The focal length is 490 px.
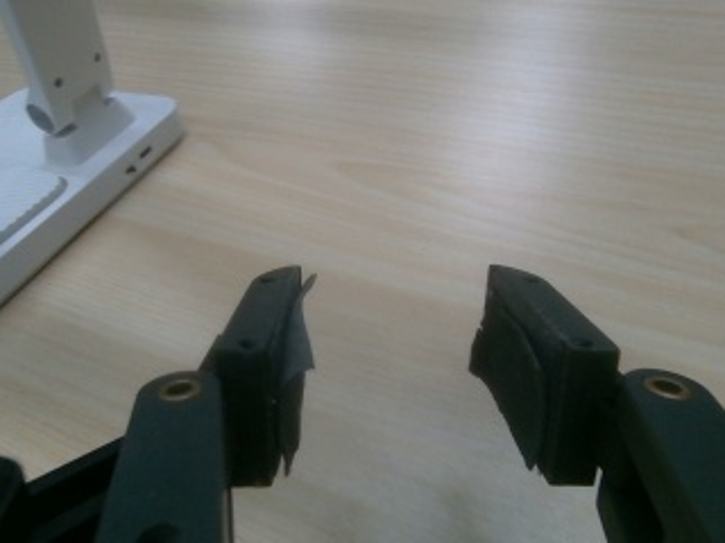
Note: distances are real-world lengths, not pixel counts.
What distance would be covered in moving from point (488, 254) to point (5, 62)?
0.374m

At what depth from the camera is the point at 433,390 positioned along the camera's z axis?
0.156m

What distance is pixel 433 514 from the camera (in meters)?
0.131

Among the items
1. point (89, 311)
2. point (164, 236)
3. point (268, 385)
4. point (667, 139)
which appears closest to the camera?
point (268, 385)

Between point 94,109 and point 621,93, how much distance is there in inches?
10.51

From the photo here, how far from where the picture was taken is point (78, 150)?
219 mm

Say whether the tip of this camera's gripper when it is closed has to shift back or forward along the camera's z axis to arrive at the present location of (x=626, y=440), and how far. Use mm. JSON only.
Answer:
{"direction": "back", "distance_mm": 48}

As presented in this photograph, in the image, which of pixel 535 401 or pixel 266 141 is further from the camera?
pixel 266 141

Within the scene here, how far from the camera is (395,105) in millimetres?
273

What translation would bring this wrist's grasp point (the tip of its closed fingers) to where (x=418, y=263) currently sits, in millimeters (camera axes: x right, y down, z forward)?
(15, -10, 80)

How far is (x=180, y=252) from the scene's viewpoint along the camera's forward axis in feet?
0.672

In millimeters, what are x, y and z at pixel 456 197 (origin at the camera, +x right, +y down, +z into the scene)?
(41, -32, 217)

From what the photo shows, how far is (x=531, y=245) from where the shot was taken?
195 millimetres

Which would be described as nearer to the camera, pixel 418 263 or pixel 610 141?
pixel 418 263

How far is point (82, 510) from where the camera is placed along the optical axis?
5.9 cm

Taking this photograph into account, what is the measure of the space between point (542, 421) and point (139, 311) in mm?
157

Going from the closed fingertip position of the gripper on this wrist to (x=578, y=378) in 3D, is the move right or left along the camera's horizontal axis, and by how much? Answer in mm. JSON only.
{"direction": "right", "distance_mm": 25}

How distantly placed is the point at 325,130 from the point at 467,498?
193mm

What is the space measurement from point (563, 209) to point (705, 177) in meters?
0.067

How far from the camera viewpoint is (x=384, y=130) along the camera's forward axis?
0.257m

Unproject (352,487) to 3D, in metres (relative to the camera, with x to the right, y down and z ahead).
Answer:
(-0.003, 0.060, 0.137)

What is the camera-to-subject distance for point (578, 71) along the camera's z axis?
286mm

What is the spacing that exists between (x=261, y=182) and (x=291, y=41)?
6.18 inches

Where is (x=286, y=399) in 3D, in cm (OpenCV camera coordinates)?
(-1.2, 2.0, 7.6)

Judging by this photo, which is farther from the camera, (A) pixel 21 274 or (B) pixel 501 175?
(B) pixel 501 175

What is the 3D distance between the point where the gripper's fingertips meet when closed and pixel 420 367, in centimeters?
5.6

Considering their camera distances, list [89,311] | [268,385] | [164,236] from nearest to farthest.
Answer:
[268,385] → [89,311] → [164,236]
